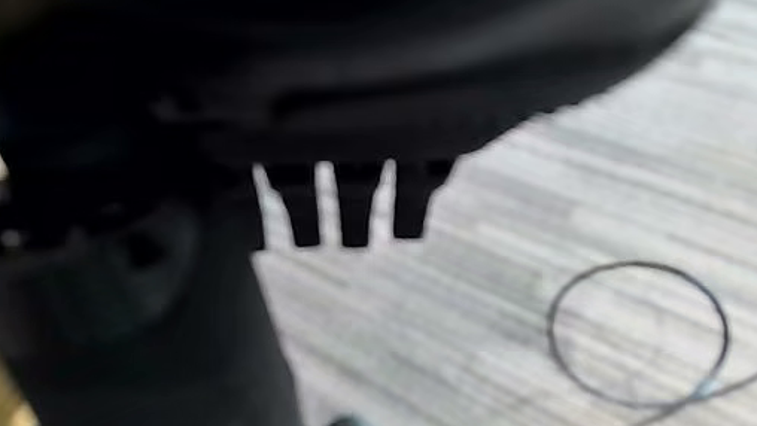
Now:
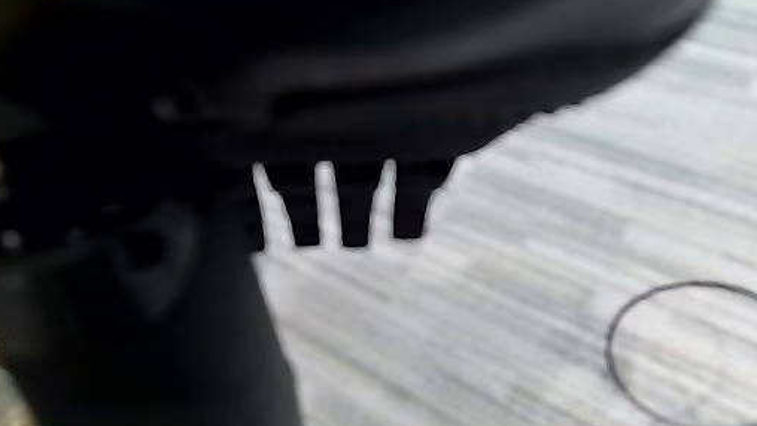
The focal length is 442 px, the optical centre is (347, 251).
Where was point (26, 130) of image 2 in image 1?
on the gripper
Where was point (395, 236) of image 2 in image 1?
on the gripper
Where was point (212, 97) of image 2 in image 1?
on the gripper
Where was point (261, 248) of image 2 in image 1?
on the gripper
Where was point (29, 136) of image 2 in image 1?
on the gripper
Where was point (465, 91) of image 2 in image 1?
on the gripper
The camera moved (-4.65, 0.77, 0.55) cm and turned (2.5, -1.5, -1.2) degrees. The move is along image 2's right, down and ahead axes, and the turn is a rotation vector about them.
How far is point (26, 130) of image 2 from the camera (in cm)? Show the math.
Match in image 1: it moves with the camera, so can't triangulate
Depth by eye ≈ 6.0 cm
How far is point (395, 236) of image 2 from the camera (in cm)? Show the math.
Match in image 1: it moves with the camera, so can't triangulate
Depth by eye ≈ 12.1 cm
